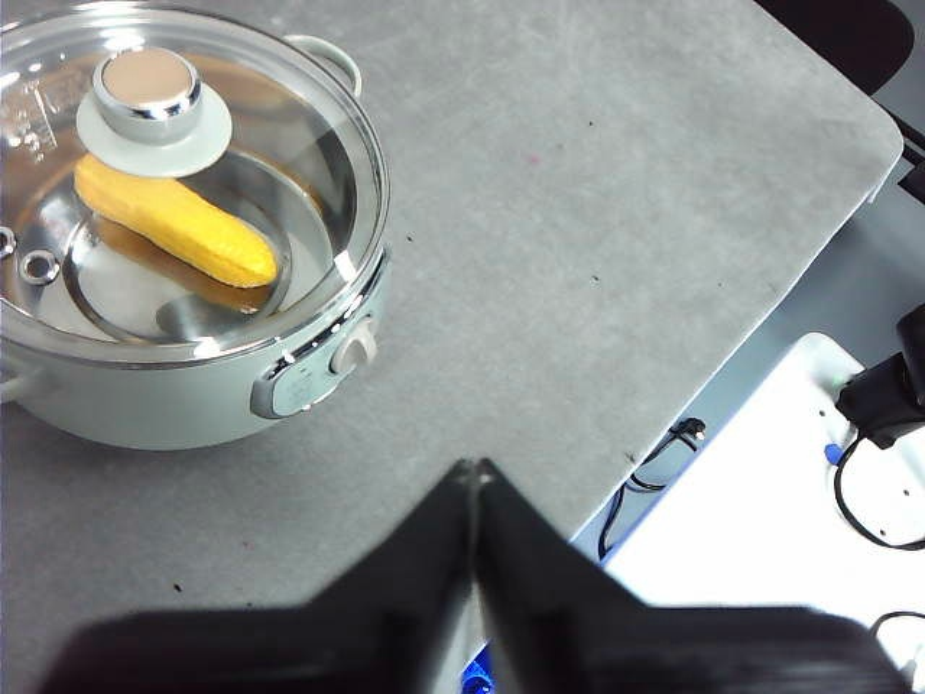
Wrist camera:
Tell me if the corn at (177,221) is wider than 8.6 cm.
Nope.
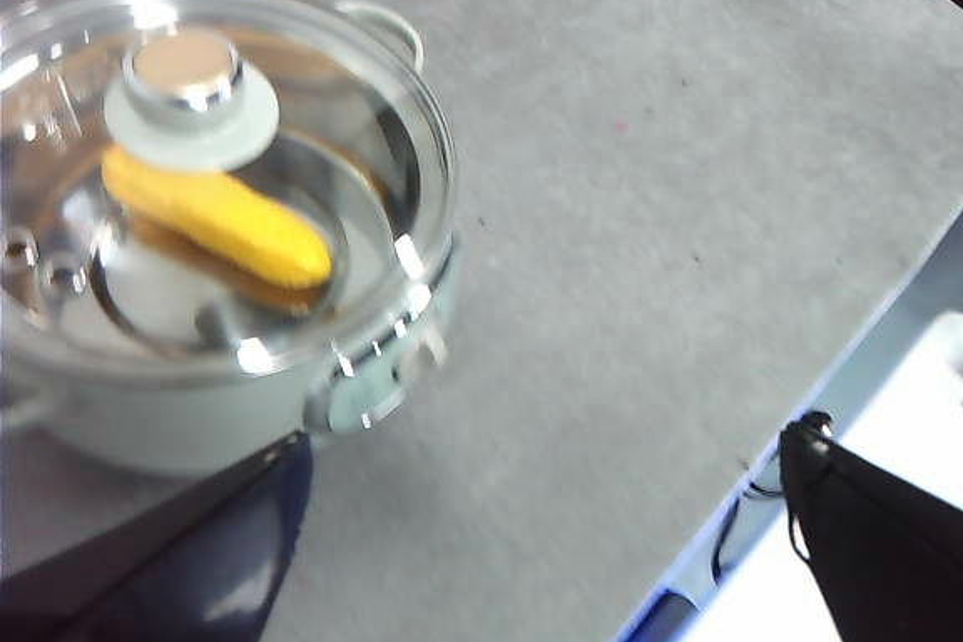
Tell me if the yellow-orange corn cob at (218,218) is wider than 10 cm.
Nope.
